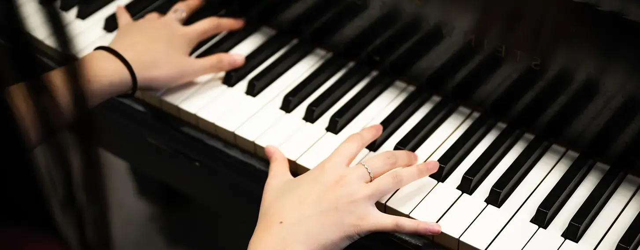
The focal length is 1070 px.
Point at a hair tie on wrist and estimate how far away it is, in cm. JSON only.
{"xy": [126, 65], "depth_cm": 102.3}
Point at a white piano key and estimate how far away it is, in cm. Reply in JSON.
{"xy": [259, 100], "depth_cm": 100.8}
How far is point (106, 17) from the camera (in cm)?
110.2
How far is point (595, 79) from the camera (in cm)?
88.2
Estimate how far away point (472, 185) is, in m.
0.917
